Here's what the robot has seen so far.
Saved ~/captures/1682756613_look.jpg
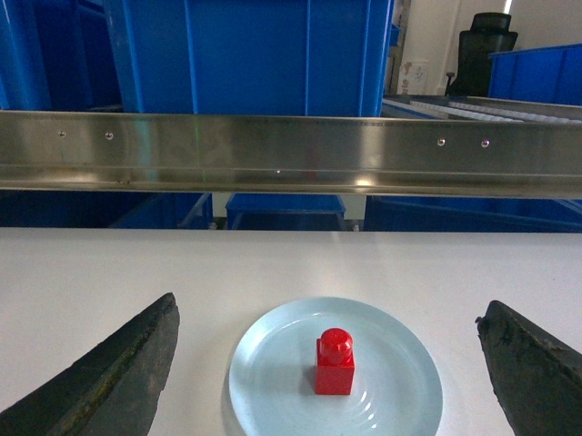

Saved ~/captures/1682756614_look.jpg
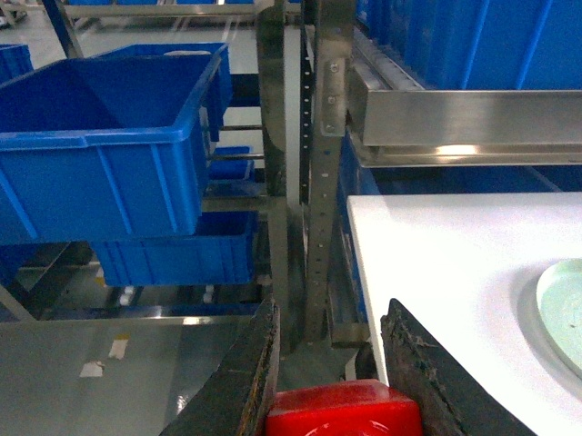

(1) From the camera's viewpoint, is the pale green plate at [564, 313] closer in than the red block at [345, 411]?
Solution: no
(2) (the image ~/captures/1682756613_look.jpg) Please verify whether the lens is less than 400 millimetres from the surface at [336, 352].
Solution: yes
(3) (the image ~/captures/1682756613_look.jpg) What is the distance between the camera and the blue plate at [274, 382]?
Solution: approx. 321 millimetres
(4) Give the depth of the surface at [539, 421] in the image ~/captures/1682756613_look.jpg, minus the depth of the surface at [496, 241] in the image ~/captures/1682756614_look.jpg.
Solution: -432 millimetres
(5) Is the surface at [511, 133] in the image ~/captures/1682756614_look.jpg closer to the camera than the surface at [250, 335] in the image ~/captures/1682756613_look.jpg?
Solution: no
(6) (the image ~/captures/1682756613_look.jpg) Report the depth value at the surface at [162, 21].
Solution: approx. 395 millimetres
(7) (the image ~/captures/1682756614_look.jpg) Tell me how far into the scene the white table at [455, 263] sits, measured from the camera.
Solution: approx. 476 millimetres
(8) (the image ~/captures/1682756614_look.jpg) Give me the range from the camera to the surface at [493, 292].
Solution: approx. 442 millimetres
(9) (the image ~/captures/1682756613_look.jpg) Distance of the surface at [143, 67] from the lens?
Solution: approx. 415 millimetres
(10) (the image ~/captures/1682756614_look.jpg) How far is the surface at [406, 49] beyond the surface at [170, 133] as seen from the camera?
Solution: approx. 90 millimetres
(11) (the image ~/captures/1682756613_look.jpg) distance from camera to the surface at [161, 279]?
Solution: approx. 446 millimetres
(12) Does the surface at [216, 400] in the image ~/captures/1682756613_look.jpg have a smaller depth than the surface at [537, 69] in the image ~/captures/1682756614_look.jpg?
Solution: yes
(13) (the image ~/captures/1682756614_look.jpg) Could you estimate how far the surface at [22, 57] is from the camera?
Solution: approx. 1130 millimetres
